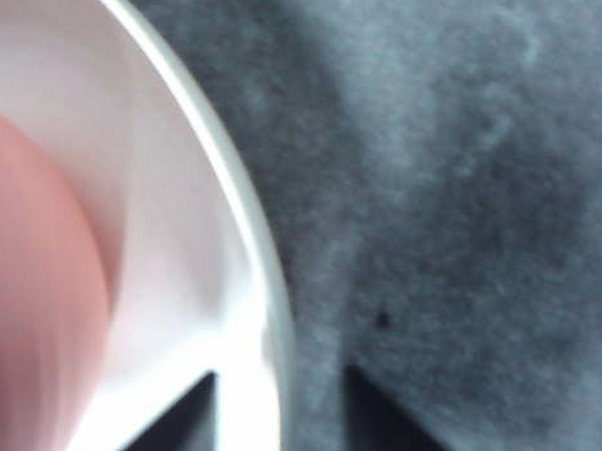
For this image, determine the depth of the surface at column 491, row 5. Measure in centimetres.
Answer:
That's 9.9 cm.
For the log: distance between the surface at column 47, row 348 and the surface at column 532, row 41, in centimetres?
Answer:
9.9 cm or so.
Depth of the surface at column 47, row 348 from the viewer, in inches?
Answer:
I'd say 4.0 in.
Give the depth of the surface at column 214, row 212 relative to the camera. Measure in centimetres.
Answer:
Roughly 12.0 cm.
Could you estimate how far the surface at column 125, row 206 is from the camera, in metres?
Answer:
I'd estimate 0.130 m.
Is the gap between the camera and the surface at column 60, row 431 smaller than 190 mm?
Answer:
Yes.
